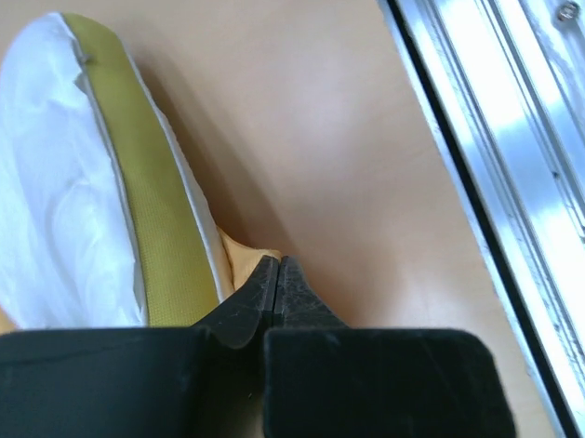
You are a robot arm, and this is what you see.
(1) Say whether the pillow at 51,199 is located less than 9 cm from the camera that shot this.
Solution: no
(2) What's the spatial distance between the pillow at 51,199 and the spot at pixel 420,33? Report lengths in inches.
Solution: 9.8 in
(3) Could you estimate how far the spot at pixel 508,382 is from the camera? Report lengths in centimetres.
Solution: 22.0 cm
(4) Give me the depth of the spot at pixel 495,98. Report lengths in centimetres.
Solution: 21.1 cm
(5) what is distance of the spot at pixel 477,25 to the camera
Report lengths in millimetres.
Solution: 212 mm
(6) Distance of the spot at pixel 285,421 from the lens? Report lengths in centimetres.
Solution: 2.9 cm
